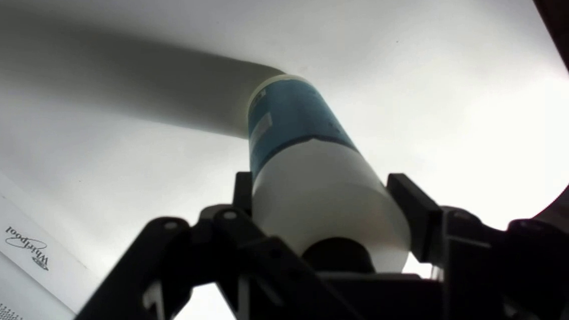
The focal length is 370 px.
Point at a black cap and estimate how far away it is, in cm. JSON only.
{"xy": [338, 255], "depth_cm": 12.5}
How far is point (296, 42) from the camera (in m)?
0.28
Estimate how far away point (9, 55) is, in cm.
27.1
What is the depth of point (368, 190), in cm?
13.5
